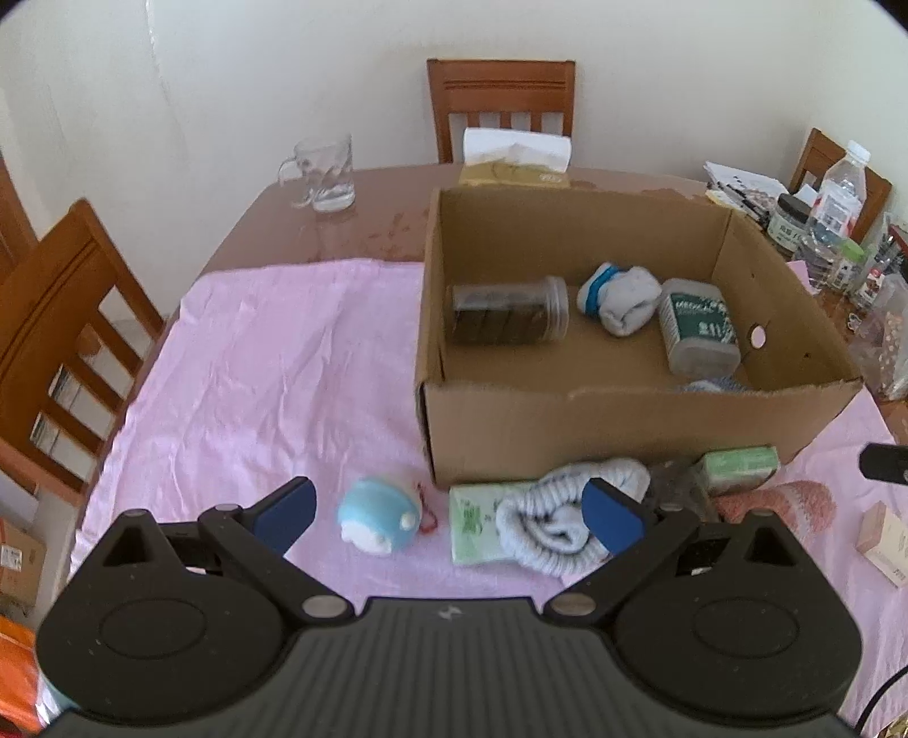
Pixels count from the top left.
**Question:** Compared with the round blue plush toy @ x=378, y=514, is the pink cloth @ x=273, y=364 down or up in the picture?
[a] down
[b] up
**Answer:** b

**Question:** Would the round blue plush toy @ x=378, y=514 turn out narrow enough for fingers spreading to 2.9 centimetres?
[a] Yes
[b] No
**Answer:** b

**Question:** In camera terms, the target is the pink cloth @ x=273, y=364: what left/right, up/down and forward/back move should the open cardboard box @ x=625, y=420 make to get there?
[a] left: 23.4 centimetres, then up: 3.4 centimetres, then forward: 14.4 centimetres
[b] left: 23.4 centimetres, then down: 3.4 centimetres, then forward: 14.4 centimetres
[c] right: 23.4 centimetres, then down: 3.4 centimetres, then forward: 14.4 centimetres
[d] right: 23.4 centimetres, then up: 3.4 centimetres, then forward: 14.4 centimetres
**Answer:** a

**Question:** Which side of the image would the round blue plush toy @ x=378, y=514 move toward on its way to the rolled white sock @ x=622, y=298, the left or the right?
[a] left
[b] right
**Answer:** b

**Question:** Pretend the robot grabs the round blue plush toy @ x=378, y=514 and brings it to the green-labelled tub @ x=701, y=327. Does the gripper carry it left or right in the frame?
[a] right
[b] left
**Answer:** a

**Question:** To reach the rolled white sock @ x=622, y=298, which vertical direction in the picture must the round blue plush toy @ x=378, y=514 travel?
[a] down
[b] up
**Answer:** b

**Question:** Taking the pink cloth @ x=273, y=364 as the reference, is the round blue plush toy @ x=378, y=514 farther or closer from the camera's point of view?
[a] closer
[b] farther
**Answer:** a

